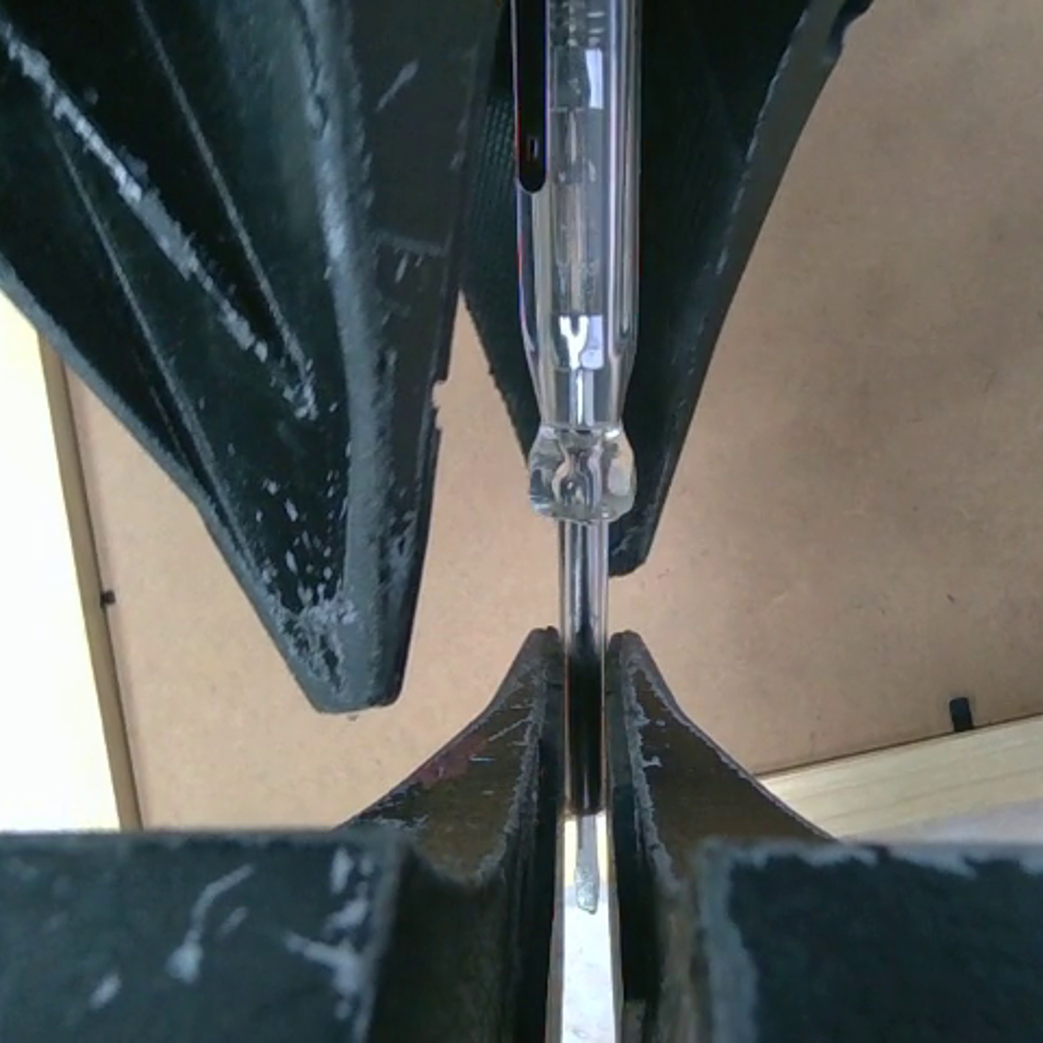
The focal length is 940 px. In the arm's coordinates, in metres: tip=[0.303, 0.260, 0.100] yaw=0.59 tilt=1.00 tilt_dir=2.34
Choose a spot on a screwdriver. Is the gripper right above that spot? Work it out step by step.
Screwdriver: at (594, 240)
Spot straight below the gripper: (685, 647)
Offset right in the picture ≈ 0.014 m, ignoring height (the point only appears left of the landing spot because of the viewpoint)
Offset up in the picture ≈ 0.048 m
Picture right, in the arm's axes = (cos(yaw), sin(yaw)) = (cos(0.59), sin(0.59)) = (0.831, 0.556)
Picture up, in the arm's axes = (-sin(yaw), cos(yaw)) = (-0.556, 0.831)
Move = offset right × picture right + offset up × picture up = 0.014 × (0.831, 0.556) + 0.048 × (-0.556, 0.831) = (-0.015, 0.048) m
Target = tip + move = (0.303, 0.260) + (-0.015, 0.048) = (0.288, 0.308) m
Distance to move = √((-0.015)² + 0.048²) = 0.050 m
Lined up (within 0.02 m)? 0.050 ≥ 0.02, so no
